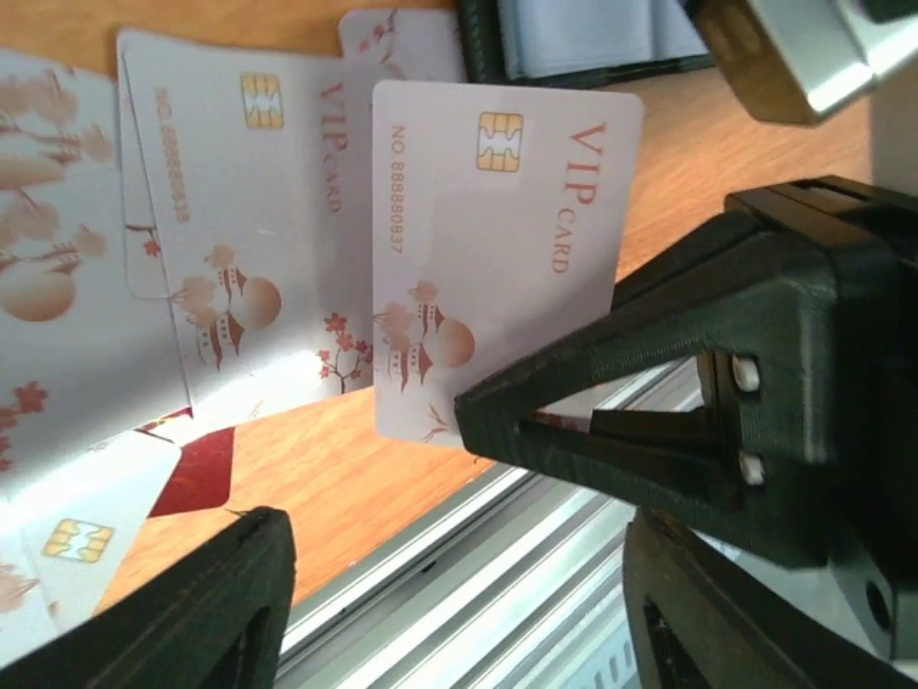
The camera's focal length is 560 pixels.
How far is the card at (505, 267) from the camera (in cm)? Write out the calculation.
Physical span ≈ 5.4 cm
Edges: (374, 260), (614, 274)
Apparent span = √((614 − 374)² + (274 − 260)²) = 240 px
Depth = focal length × physical span ÷ apparent span = 560 × 5.4 ÷ 240 = 12.6 cm
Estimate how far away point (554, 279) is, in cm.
12.2
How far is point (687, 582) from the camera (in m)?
0.075
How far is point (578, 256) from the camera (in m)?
0.118
